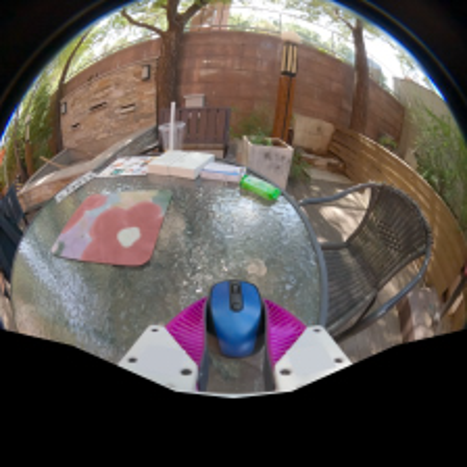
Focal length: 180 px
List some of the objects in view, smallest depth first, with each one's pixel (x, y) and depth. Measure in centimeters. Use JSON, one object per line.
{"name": "floral mouse pad", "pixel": [119, 228], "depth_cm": 28.2}
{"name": "green plastic package", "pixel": [253, 184], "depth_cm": 39.0}
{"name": "white book", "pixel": [224, 171], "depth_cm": 42.1}
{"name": "white book", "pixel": [178, 163], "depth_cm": 43.3}
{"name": "clear plastic cup", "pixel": [180, 128], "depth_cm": 48.1}
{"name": "black wicker chair", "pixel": [336, 303], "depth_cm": 56.1}
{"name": "wooden bench", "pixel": [207, 130], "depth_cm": 104.1}
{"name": "stone planter", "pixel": [274, 161], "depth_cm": 158.1}
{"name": "stone planter", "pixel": [311, 134], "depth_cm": 277.3}

